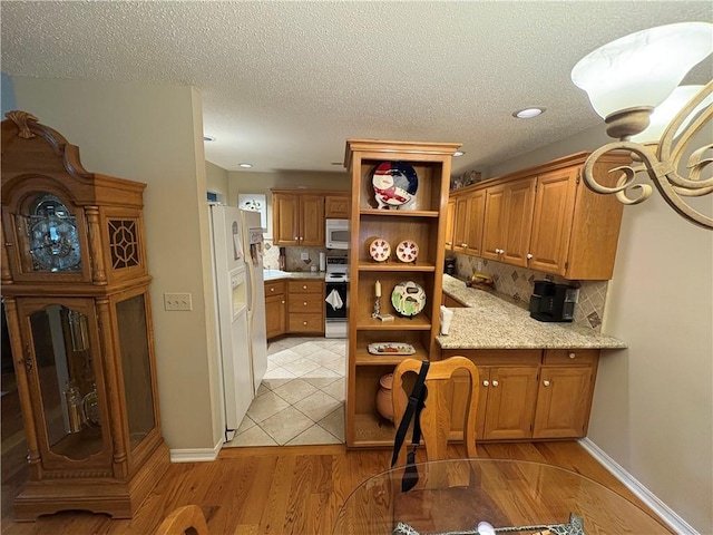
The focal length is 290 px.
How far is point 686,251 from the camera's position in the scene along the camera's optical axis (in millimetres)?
1596

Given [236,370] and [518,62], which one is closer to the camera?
[518,62]

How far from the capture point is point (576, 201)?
1.97 m

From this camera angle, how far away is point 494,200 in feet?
9.72

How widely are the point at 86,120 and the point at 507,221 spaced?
10.4ft

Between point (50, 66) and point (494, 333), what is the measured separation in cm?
303

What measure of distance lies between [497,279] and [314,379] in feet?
7.92

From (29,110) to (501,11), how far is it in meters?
2.42

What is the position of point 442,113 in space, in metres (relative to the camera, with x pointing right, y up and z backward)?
(0.59, 1.05, -1.98)

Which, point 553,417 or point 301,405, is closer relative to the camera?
point 553,417

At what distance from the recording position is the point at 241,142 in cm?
276

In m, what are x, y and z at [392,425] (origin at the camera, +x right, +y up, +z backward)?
(0.28, -1.24, -2.29)

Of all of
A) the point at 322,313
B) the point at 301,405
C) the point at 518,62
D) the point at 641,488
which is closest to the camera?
the point at 518,62

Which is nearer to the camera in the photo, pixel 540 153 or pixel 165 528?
pixel 165 528

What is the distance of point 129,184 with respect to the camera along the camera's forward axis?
5.23 ft

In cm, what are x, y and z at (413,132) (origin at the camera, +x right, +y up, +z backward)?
(47, 110, -237)

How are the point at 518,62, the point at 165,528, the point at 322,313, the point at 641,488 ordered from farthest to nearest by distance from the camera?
1. the point at 322,313
2. the point at 641,488
3. the point at 518,62
4. the point at 165,528

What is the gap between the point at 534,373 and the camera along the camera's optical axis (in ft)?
6.90

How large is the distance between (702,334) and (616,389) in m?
0.66

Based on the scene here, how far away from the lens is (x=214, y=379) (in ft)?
6.68

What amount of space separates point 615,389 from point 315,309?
3226 millimetres

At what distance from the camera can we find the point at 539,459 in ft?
6.86

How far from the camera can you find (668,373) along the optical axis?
167 centimetres
